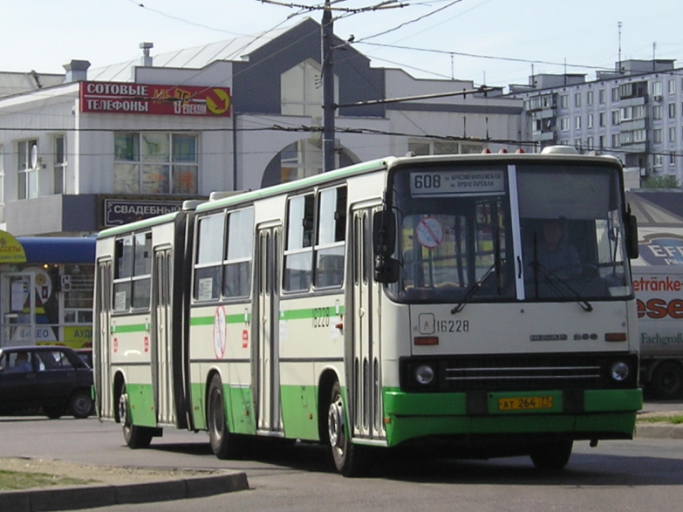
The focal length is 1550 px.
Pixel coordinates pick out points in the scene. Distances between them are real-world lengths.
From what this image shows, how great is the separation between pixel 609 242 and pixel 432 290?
64.9 inches

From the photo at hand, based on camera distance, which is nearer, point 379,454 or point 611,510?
point 611,510

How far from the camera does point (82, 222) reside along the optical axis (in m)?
52.7

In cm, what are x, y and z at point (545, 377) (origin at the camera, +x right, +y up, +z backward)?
(173, -103, -1310)

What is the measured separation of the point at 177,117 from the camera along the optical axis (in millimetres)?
53638

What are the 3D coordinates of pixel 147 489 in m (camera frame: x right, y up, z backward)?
(-1.49, -1.80, -11.99)

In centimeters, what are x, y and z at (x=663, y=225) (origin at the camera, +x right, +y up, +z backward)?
(783, 74, -3742)

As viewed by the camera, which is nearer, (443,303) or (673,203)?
(443,303)

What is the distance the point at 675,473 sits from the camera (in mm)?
13759

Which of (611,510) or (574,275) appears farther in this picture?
(574,275)

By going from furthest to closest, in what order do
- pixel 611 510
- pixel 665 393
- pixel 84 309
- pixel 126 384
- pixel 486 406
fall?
pixel 84 309, pixel 665 393, pixel 126 384, pixel 486 406, pixel 611 510

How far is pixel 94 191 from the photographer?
53.2 m

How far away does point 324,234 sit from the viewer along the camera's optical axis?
14896 millimetres

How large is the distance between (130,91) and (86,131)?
6.59 feet

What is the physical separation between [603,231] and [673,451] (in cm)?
464

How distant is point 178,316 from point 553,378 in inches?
273

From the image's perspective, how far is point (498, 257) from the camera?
13.2 metres

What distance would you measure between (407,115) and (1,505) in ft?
158

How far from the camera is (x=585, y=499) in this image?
11.5 meters

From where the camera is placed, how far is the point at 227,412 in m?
17.4

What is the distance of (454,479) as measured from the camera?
14.0 m

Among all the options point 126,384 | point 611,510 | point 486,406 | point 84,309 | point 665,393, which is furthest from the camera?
point 84,309

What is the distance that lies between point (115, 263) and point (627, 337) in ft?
32.9
